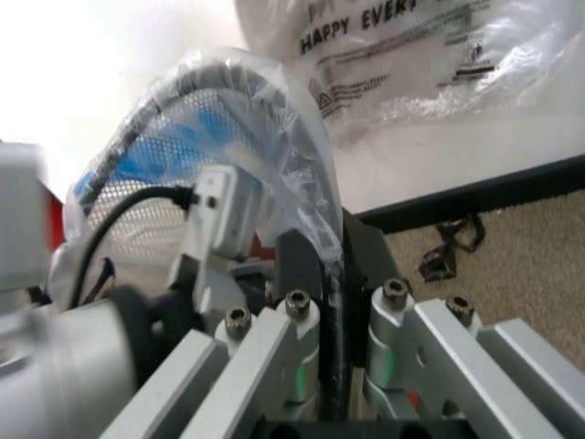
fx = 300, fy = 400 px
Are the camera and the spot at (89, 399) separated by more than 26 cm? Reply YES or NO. NO
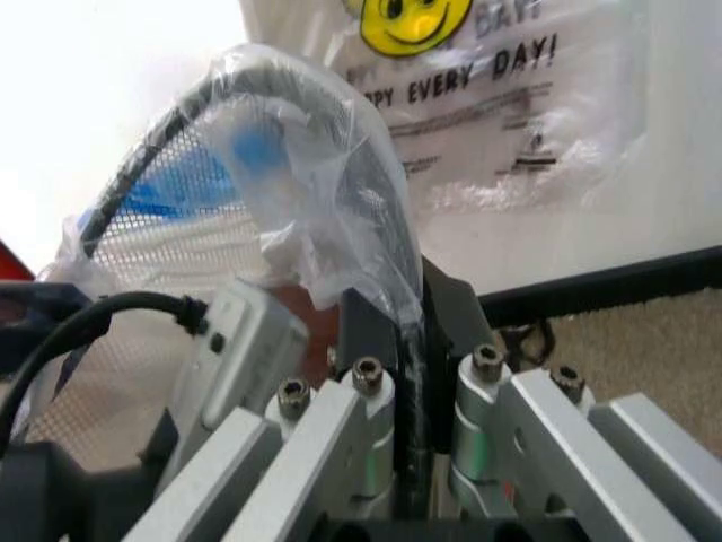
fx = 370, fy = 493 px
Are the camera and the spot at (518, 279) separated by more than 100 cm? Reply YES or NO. NO
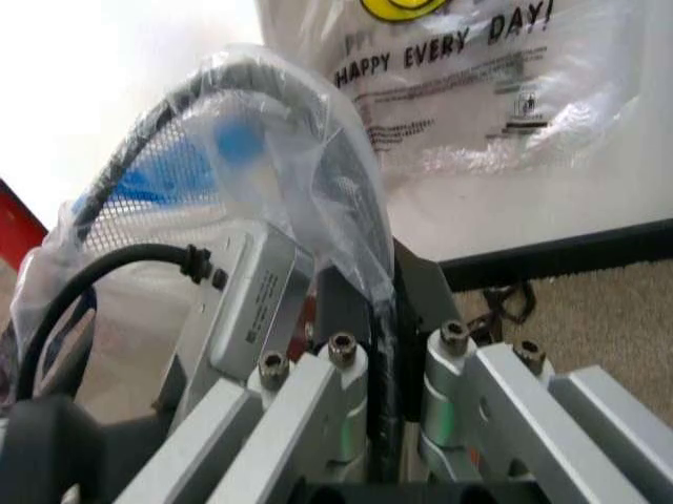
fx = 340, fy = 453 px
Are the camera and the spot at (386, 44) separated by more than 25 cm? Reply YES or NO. YES
